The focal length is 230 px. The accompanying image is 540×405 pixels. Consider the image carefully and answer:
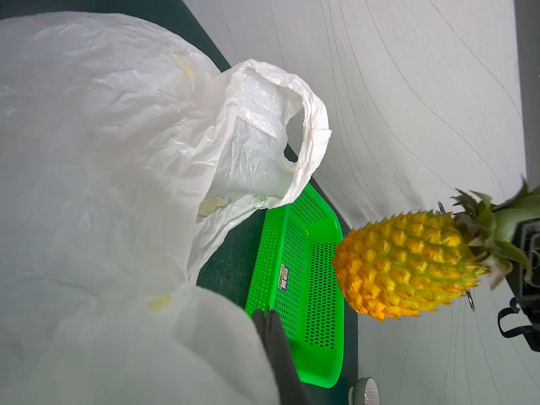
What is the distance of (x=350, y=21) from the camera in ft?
1.55

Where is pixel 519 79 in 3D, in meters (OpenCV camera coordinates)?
(0.530, -0.245, 0.490)

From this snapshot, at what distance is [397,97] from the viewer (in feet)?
1.86

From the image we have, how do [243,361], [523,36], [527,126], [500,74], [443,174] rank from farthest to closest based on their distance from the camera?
[443,174], [527,126], [500,74], [523,36], [243,361]

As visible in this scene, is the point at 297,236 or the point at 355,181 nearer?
the point at 297,236

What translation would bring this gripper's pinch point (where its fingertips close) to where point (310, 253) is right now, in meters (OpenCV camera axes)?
(0.119, 0.090, 0.570)

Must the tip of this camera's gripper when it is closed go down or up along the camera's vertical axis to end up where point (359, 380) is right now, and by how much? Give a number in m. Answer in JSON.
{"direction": "down", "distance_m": 0.429}

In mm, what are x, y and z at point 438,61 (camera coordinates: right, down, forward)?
(367, -287, 495)

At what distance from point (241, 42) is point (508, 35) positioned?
0.55m

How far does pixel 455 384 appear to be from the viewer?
63.3 cm

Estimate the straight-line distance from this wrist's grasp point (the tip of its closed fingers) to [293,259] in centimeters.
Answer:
51.3

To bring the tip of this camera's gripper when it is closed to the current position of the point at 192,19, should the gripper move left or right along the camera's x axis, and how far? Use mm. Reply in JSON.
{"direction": "left", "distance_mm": 177}

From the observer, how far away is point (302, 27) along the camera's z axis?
0.50 m

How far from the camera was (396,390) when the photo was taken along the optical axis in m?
0.69

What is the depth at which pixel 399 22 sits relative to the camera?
459 mm

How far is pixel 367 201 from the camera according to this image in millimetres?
869

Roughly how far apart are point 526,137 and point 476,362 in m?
0.56

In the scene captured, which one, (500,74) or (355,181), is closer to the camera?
(500,74)

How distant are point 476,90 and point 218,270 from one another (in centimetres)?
67.3

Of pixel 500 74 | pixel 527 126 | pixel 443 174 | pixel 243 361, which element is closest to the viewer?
pixel 243 361

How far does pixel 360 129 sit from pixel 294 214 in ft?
1.00

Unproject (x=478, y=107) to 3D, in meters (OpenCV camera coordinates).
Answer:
(0.496, -0.212, 0.547)

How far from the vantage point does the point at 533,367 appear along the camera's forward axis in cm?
57.8

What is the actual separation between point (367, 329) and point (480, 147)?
0.63m

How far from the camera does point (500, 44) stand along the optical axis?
45.2cm

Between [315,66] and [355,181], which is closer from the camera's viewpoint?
[315,66]

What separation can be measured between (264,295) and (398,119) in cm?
54.5
